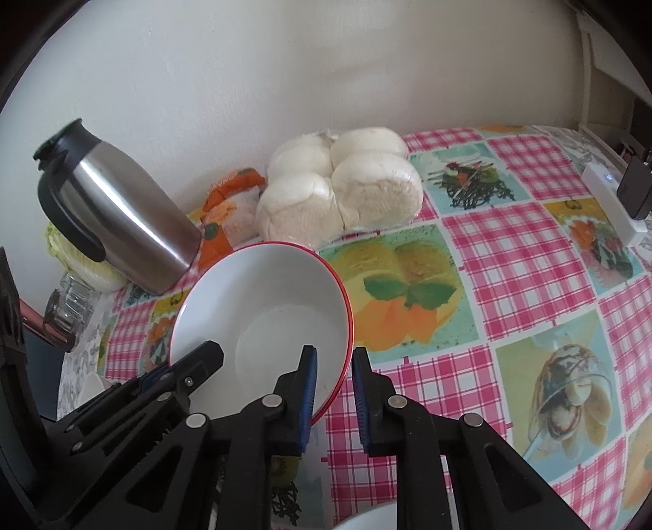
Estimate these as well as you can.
From the camera's viewpoint, the closer of the spot at pixel (388, 411) and the spot at pixel (379, 90) is the spot at pixel (388, 411).
Measured point to point, the spot at pixel (388, 411) and the spot at pixel (151, 324) are 32 centimeters apart.
Of the two, the spot at pixel (462, 394) and the spot at pixel (129, 376), the one nearest the camera is the spot at pixel (462, 394).
The spot at pixel (151, 324) has a depth from the camera of 27 centimeters.
Measured in 3D, the distance from the spot at pixel (379, 90) to the spot at pixel (129, 376) is 53 centimeters.
